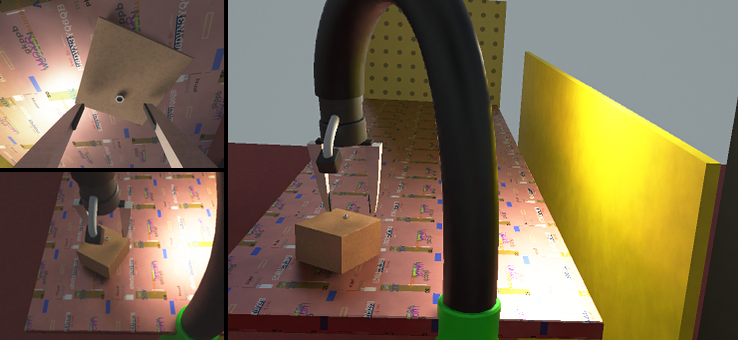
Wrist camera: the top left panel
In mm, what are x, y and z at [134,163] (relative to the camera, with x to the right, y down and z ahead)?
(65, 228, 317)

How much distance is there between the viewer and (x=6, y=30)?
0.531ft

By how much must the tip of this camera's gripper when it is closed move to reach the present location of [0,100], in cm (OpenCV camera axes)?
(-23.3, 0.9, 10.4)

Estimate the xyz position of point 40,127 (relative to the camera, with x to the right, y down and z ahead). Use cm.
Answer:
(-16.9, 10.4, 26.4)

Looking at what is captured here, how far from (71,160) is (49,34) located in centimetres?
34.5

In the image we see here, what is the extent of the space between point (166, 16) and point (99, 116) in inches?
8.18

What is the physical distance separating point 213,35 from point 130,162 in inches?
13.68

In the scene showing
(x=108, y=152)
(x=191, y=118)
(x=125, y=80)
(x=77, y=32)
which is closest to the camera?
(x=125, y=80)

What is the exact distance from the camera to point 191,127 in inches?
9.30

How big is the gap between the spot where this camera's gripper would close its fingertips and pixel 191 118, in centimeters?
19.3

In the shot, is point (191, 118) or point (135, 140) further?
point (135, 140)

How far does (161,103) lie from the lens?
0.210 meters

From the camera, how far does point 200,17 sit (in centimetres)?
14.2

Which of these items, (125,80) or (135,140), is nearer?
(125,80)

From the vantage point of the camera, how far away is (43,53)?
0.575ft

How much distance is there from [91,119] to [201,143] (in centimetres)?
26.1

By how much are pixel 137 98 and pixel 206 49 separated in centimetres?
12.8

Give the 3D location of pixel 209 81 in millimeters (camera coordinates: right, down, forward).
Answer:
(162, -4, 183)

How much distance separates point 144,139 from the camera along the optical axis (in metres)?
0.263

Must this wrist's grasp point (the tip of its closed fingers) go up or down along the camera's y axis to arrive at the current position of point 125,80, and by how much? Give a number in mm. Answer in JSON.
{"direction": "up", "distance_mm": 28}

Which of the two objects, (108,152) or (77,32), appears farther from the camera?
(108,152)

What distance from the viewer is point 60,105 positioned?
22.6 cm

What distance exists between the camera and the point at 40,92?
213 millimetres

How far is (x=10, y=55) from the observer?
0.180m

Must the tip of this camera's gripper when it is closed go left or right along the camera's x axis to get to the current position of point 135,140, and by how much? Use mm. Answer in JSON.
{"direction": "right", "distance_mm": 54}

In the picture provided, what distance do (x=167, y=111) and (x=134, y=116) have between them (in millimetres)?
110

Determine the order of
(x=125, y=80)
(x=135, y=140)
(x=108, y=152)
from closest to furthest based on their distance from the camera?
(x=125, y=80), (x=135, y=140), (x=108, y=152)
